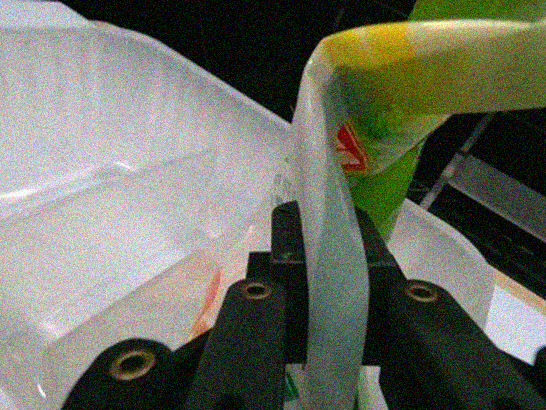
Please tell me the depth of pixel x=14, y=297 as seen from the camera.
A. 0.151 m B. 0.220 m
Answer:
A
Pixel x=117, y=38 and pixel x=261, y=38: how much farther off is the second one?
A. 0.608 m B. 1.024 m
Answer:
B
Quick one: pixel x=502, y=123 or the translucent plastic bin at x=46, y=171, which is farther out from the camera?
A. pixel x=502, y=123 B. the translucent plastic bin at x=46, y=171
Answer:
A
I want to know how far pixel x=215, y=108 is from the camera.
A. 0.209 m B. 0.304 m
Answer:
A
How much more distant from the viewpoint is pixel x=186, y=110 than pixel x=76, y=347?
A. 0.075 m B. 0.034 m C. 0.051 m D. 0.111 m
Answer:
D
